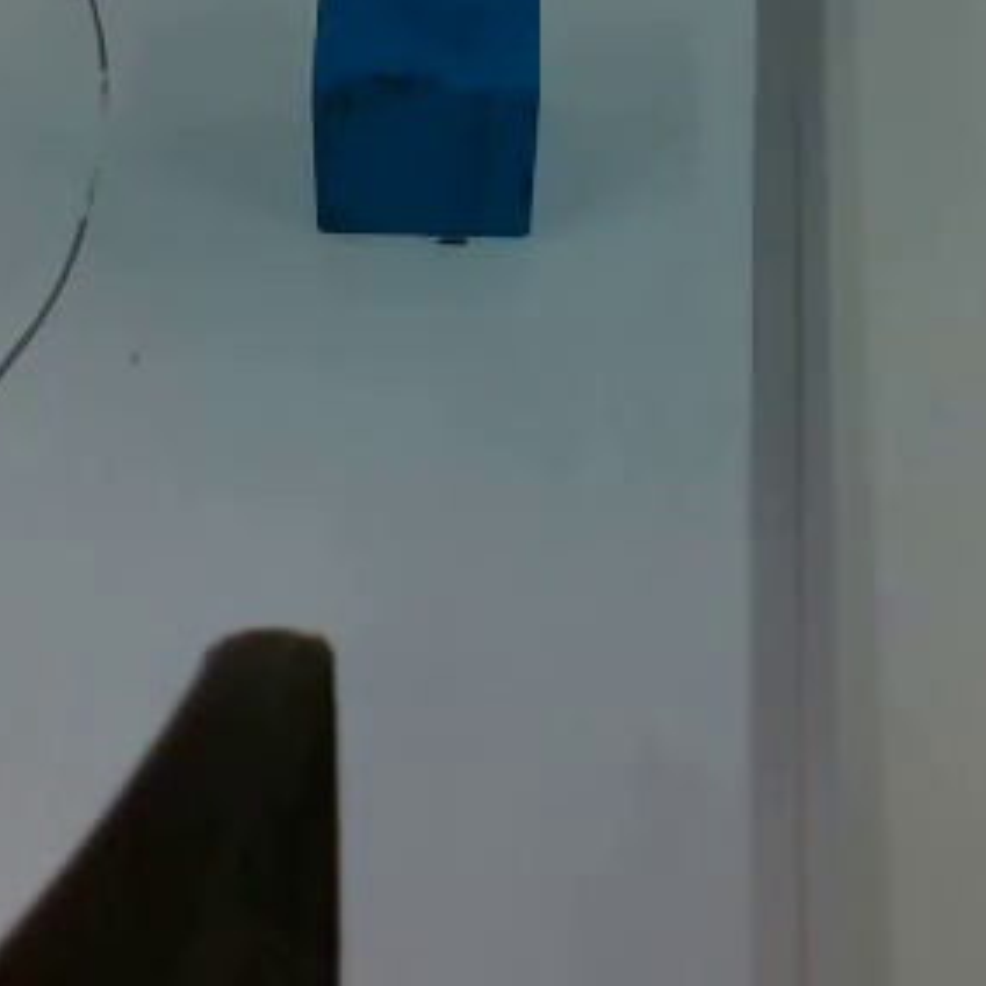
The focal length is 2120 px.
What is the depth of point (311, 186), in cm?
50.3
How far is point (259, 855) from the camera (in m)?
0.092
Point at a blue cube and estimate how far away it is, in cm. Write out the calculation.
Position in the image: (430, 85)
Edge pixels: (311, 83), (537, 88)
Size in pixels = √((537 - 311)² + (88 - 83)²) = 226 px
Actual size ≈ 4.8 cm
Depth = focal length · actual size / size in pixels = 2120 · 4.8 / 226 = 45.0 cm
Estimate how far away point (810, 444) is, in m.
0.454
